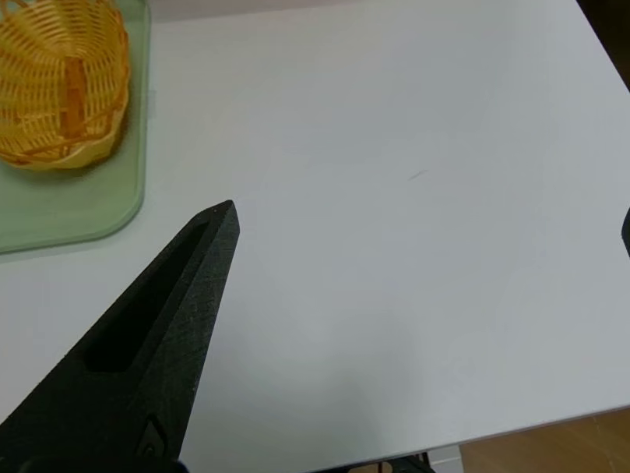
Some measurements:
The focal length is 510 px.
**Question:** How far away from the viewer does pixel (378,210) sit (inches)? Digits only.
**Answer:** 14.0

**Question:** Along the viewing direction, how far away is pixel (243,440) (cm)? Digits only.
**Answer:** 29.0

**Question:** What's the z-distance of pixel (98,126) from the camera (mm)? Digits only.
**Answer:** 396

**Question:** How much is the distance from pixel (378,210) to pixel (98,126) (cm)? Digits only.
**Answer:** 21.6

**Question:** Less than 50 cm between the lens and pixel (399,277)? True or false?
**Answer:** True

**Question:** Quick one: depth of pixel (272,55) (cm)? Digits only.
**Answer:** 44.0

